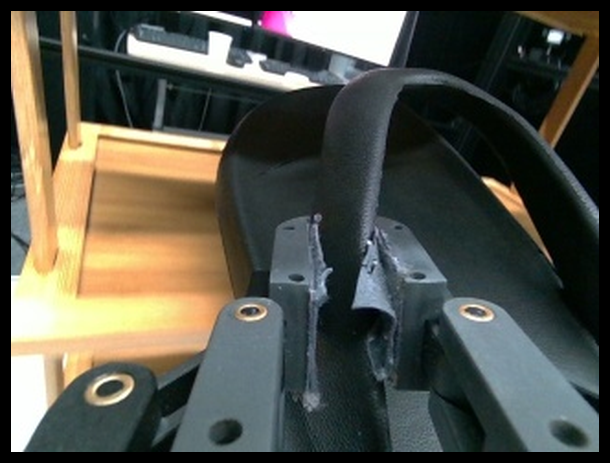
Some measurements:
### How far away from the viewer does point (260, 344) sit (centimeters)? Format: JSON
{"estimate_cm": 6.4}

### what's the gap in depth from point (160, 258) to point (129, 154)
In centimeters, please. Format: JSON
{"estimate_cm": 9.4}

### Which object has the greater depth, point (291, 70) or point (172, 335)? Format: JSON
{"estimate": "point (291, 70)"}

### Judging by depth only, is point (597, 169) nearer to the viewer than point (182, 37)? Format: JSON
{"estimate": true}

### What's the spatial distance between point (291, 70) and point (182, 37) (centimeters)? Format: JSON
{"estimate_cm": 41.3}

